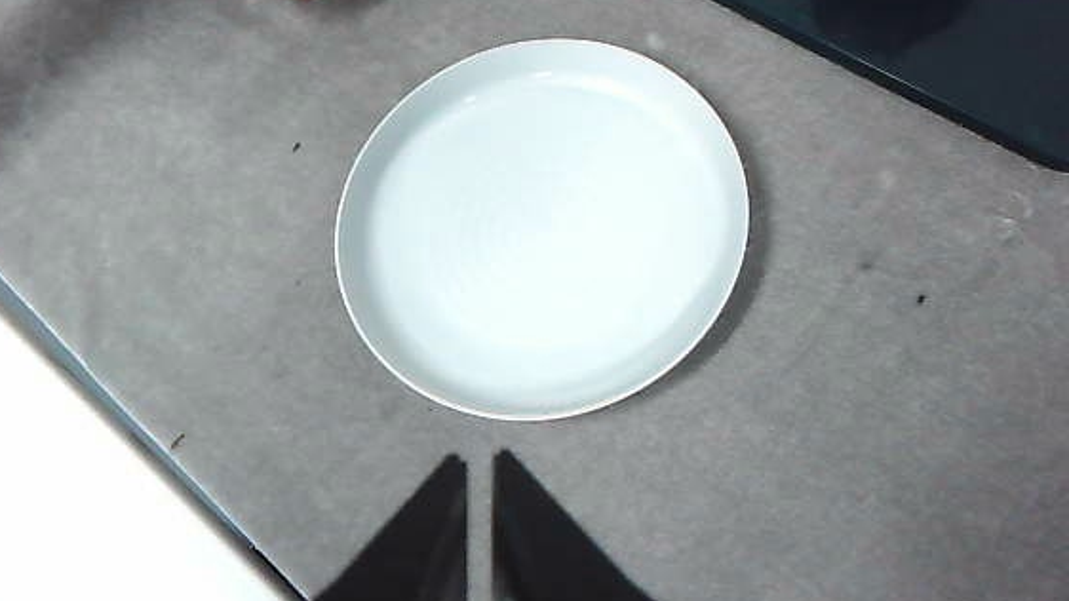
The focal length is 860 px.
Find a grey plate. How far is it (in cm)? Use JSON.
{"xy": [423, 335], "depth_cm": 38.7}
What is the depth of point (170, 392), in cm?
41.3
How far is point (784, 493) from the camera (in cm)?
33.3
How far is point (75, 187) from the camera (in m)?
0.473
